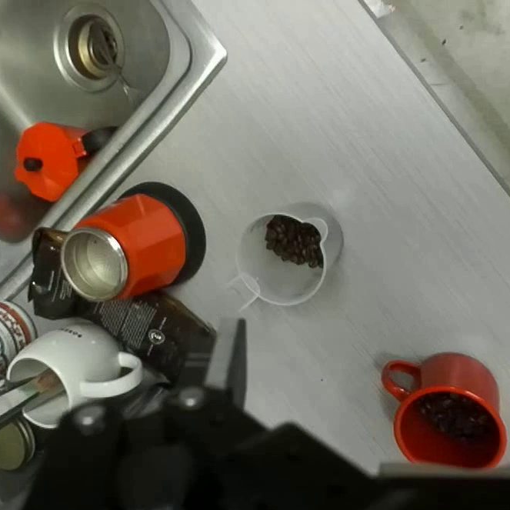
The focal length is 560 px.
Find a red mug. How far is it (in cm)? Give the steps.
Position in the image: (452, 374)
Edges: (394, 421), (498, 405)
Apparent size = √((498 - 394)² + (421 - 405)²) = 105 px
True size ≈ 9.3 cm
Distance from the camera = focal length × true size / apparent size = 560 × 9.3 / 105 = 49.6 cm
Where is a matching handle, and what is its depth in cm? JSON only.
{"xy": [401, 366], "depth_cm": 57.1}
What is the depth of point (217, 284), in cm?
64.0
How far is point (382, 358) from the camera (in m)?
0.59
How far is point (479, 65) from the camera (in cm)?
135.9
